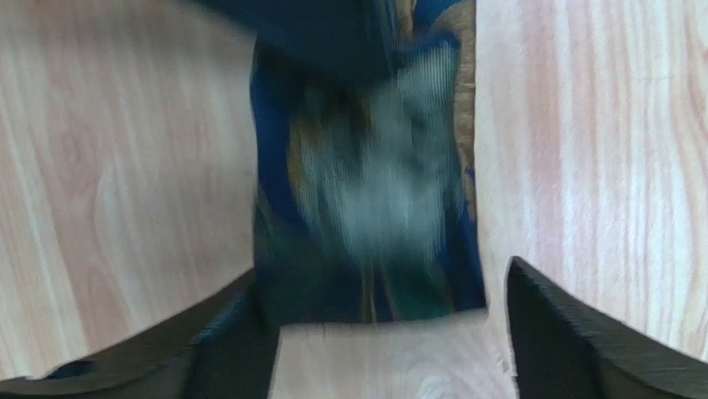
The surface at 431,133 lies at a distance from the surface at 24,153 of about 12.2 cm.
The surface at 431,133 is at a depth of 12.1 cm.
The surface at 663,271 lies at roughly 16.5 cm from the camera.
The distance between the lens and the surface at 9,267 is 17.4 cm.
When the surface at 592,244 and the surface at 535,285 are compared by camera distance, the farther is the surface at 592,244.
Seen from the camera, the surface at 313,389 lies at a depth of 17.7 cm.
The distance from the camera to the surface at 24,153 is 16.7 cm.
